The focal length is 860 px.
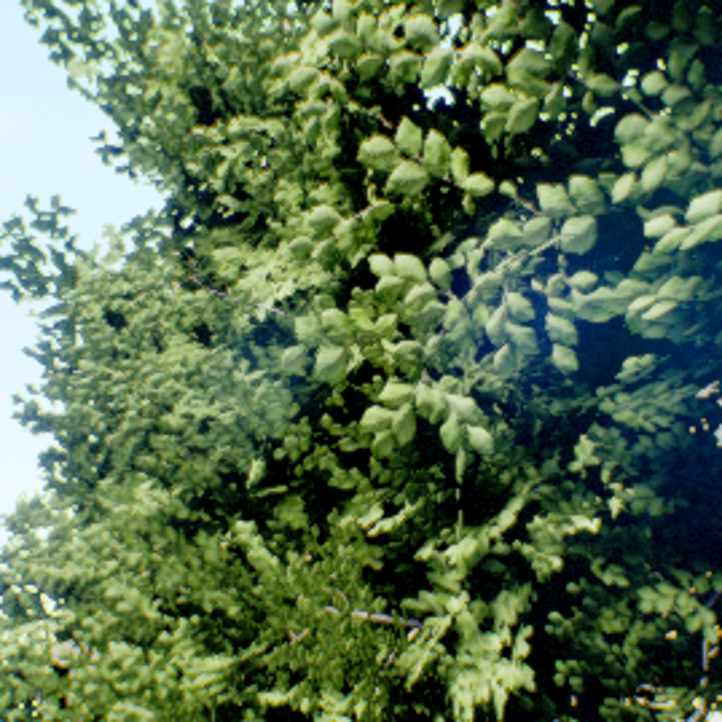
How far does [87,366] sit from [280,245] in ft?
4.01

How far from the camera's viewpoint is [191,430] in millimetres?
3838

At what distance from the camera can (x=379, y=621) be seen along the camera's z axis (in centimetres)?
372

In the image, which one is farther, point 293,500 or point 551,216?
point 293,500

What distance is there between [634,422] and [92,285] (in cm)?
242

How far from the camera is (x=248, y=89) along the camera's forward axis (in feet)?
11.7

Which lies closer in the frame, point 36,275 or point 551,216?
point 551,216

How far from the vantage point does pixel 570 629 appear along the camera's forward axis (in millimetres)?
2649

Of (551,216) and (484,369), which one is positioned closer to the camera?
(551,216)

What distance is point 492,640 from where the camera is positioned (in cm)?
325

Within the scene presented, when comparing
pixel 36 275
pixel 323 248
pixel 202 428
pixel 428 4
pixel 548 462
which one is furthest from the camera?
pixel 36 275

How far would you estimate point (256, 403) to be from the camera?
10.5ft

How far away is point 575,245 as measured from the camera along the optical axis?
5.80 feet

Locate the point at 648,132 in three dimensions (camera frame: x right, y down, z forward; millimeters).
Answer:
(473, -378, 1397)

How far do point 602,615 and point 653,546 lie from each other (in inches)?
58.2

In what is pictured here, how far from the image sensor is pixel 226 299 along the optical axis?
12.7 feet

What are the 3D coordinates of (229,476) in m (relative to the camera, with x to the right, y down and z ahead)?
(-0.90, 0.78, 5.96)

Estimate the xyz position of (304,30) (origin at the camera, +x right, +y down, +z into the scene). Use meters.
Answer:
(-0.24, -1.43, 3.67)

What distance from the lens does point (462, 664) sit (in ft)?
11.1

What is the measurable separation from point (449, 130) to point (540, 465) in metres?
1.75

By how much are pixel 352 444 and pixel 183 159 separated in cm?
240

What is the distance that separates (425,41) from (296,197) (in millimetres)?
1667

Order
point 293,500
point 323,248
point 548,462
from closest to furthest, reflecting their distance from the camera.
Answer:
point 323,248 → point 548,462 → point 293,500
